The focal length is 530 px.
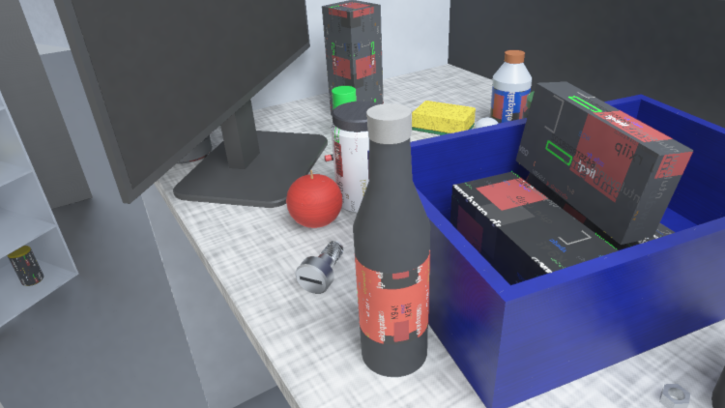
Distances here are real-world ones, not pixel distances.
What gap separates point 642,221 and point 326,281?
0.305m

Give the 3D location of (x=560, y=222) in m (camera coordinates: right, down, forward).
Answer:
(0.194, 0.019, 0.510)

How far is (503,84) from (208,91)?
0.444 meters

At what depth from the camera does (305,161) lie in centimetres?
79.1

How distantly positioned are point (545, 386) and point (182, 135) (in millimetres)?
450

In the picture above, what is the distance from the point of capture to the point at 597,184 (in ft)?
1.621

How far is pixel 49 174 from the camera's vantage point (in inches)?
83.67

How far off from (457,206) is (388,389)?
8.74 inches

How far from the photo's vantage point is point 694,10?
715mm

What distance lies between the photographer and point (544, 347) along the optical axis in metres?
0.397

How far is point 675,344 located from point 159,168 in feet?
1.742

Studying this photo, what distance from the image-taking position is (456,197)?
57.8 cm

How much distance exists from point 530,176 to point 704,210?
20.6cm

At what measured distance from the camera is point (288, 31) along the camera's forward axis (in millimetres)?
871

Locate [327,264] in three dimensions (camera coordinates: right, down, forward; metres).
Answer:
(-0.036, 0.062, 0.540)

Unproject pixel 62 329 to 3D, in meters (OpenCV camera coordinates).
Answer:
(-0.881, 0.368, 1.590)

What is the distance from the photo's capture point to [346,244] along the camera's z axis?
24.59 inches

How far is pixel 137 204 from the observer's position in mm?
2189
